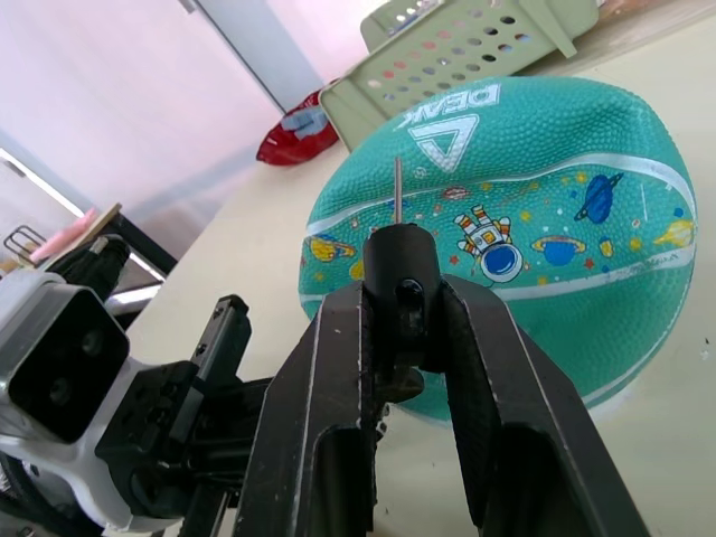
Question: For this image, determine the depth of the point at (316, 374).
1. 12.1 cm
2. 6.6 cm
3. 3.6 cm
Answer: 2

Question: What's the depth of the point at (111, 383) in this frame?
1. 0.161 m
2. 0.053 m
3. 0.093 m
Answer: 1

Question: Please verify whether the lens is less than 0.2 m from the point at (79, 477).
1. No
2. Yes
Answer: 2

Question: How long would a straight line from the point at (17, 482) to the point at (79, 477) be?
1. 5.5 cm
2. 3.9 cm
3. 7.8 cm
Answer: 2

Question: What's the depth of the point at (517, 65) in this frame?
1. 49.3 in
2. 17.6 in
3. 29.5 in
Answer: 2

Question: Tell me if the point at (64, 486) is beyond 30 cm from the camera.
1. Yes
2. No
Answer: 2

